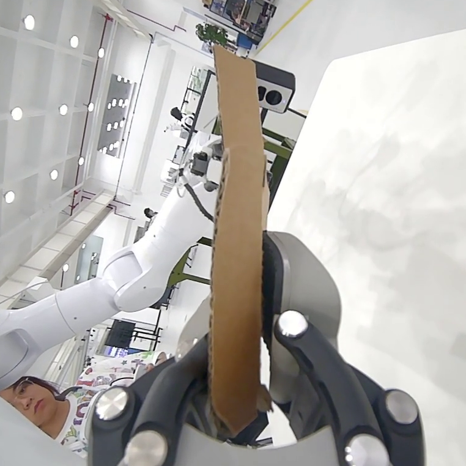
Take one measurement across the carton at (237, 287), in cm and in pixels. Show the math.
Real span ≈ 13.1 cm
Edge pixels: (234, 433), (242, 59)
Span in the image = sqrt((242 - 234)^2 + (433 - 59)^2) = 374 px
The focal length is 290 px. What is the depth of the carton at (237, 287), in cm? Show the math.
Distance from the camera = focal length * real span / span in the image = 290 * 13.1 / 374 = 10.2 cm
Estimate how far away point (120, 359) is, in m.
1.04
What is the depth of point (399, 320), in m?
0.28
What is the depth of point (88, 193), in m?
5.77
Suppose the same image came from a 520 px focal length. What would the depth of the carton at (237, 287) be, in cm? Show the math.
Distance from the camera = focal length * real span / span in the image = 520 * 13.1 / 374 = 18.2 cm
